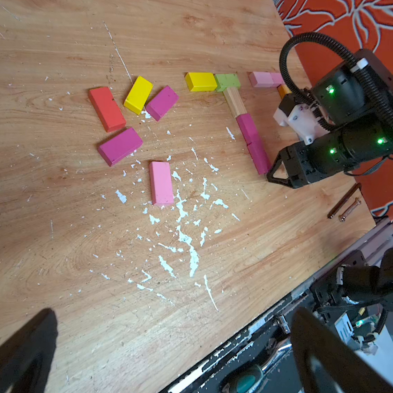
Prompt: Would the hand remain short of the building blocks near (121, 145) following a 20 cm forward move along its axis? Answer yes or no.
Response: Yes.

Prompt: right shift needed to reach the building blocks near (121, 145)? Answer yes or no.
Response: No.

